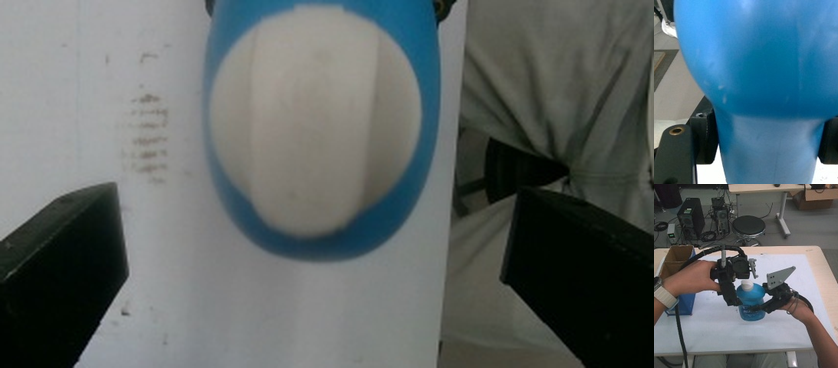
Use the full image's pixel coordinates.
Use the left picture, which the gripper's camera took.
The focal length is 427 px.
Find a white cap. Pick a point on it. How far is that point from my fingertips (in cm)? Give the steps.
Where the fingertips would meet: at (306, 216), depth ≈ 11.4 cm
White cap: at (316, 120), depth ≈ 6.5 cm
Forward = object depth - fingertip depth = 6.5 - 11.4 = -4.9 cm
Right of the fingertips ≈ -0.3 cm
Down from the fingertips ≈ -1.8 cm
Distance = sqrt(forward^2 + right^2 + down^2) = sqrt((-4.9)^2 + (-0.3)^2 + (-1.8)^2) = 5.2 cm
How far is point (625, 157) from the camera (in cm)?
40.7
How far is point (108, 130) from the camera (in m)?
0.35
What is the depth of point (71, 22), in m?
0.35
